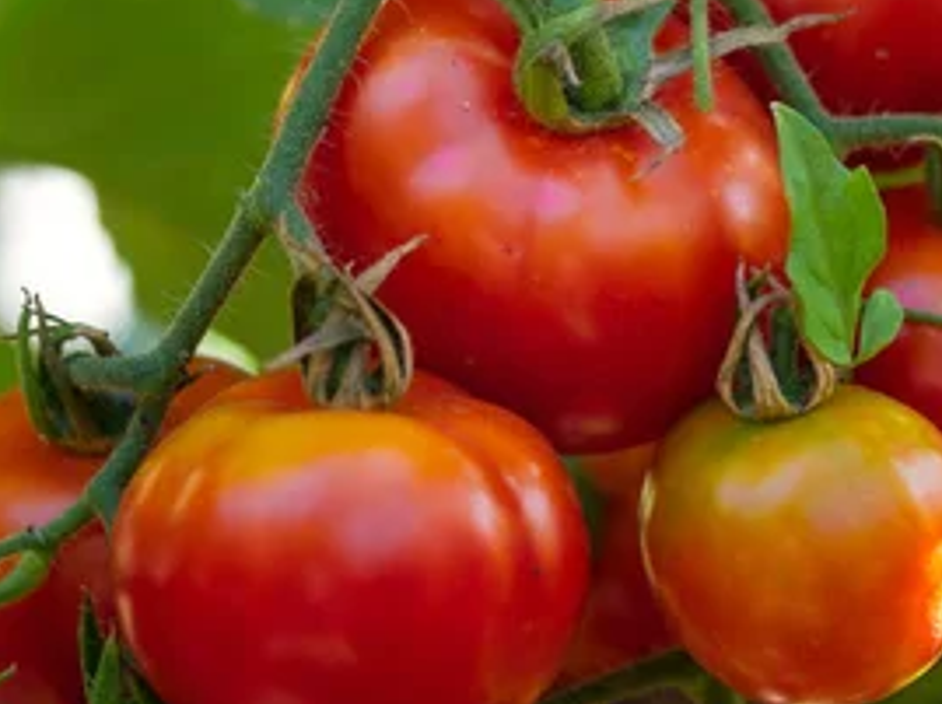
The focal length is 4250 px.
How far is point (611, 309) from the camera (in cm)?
57.6
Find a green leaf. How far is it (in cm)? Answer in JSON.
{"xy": [828, 236], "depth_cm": 56.5}
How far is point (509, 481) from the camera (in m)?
0.562
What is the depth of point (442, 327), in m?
0.581
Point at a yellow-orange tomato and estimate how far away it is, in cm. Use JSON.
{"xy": [810, 548], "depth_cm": 56.6}
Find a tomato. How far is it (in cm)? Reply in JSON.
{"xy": [544, 222], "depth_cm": 57.4}
